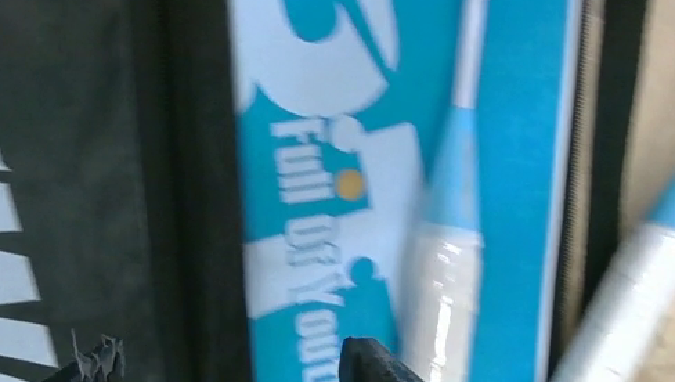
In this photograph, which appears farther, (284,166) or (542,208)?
(542,208)

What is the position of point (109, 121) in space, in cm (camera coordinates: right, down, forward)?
(-7.8, -2.4, 20.0)

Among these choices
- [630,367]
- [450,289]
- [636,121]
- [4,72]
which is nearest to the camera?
[4,72]

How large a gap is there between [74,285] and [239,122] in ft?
0.27

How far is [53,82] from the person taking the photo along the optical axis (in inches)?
7.74

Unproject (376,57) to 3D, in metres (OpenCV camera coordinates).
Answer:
(0.014, -0.049, 0.230)

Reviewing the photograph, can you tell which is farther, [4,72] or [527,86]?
[527,86]

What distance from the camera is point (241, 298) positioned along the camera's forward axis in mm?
216

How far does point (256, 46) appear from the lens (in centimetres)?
21.7

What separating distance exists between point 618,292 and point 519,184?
6.1 centimetres

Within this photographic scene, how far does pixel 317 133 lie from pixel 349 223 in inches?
1.42

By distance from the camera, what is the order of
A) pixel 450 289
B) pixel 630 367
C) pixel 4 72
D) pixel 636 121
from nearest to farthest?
pixel 4 72, pixel 450 289, pixel 630 367, pixel 636 121

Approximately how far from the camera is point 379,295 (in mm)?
235

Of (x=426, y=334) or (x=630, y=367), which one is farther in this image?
(x=630, y=367)

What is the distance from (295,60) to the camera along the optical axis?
220 mm

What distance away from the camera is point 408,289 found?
0.769 ft

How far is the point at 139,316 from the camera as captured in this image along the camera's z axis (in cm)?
20.5

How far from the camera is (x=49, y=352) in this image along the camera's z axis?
0.659 feet

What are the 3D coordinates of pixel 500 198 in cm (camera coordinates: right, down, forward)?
(6.4, 0.4, 24.7)

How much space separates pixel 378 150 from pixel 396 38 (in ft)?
0.14

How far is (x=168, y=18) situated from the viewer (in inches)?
8.10

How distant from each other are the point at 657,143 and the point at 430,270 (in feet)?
0.44

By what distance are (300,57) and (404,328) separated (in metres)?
0.11
